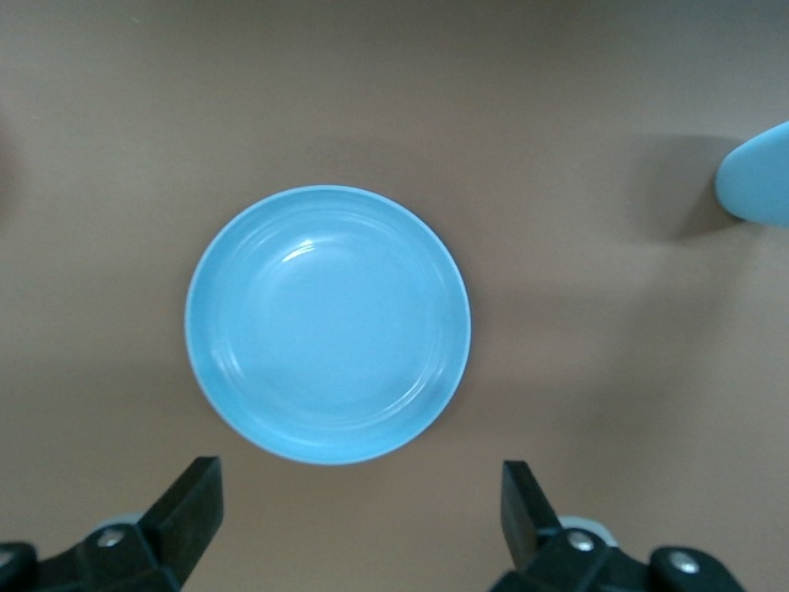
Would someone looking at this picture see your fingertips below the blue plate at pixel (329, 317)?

yes

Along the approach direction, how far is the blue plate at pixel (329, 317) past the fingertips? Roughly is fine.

19 cm

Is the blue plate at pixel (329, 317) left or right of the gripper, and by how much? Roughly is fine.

left by 4 cm

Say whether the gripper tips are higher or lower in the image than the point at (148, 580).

higher

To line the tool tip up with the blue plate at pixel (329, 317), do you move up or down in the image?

up

